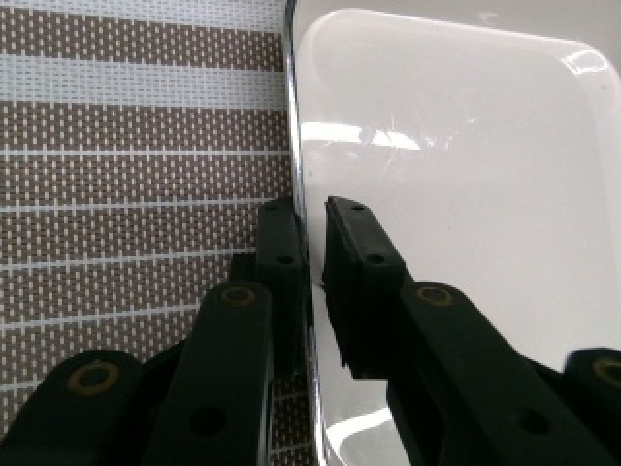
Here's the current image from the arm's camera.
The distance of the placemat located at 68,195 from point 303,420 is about 0.077 m.
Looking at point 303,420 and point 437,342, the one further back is point 303,420.
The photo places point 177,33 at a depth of 0.106 m.
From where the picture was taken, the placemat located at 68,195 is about 0.092 m away.
